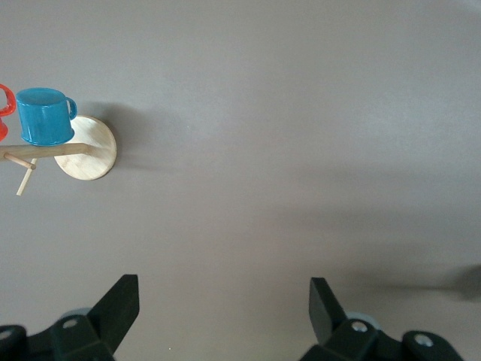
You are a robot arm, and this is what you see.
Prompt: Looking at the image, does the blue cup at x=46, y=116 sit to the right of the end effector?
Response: No

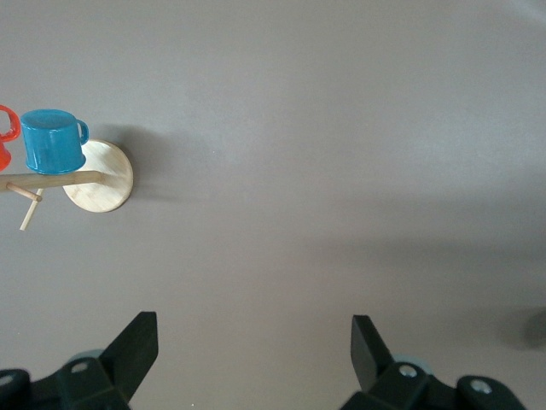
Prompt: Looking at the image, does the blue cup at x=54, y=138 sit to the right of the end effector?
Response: No

